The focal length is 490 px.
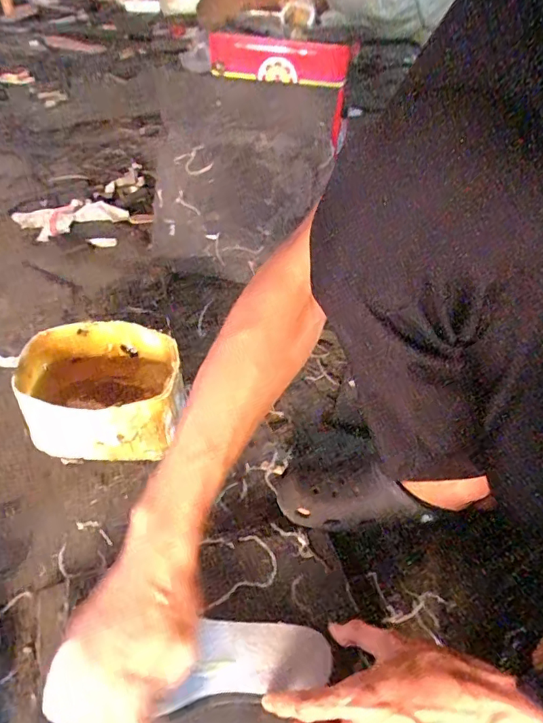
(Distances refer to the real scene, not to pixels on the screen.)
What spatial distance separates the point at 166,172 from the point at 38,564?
659 millimetres

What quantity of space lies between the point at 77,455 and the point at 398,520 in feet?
1.277

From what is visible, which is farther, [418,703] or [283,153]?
[283,153]

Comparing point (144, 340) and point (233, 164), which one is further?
point (233, 164)

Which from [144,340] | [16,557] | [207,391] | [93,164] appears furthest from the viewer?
[93,164]

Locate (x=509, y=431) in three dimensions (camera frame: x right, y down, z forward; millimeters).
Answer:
(295, 86, 605)

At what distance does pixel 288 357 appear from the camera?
0.404 m

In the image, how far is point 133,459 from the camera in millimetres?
608

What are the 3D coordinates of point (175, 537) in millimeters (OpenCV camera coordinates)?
(-70, 129, 356)

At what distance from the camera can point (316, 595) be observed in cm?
51.5

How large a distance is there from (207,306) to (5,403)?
34.5 centimetres

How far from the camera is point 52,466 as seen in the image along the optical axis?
0.620 metres

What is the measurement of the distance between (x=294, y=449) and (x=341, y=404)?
0.099 meters

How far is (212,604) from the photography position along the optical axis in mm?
492

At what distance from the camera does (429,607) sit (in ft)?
1.650

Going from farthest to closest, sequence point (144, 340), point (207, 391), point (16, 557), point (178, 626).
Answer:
point (144, 340) > point (16, 557) > point (207, 391) > point (178, 626)

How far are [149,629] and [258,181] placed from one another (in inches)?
28.47

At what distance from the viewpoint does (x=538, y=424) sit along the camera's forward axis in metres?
0.600

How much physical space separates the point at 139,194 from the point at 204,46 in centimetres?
111.0

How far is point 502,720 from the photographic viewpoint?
34.9 cm

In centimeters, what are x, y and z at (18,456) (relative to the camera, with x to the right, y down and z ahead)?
(-32.0, 12.1, 61.8)

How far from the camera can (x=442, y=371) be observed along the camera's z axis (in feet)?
2.275

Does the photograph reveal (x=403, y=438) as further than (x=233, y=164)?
No
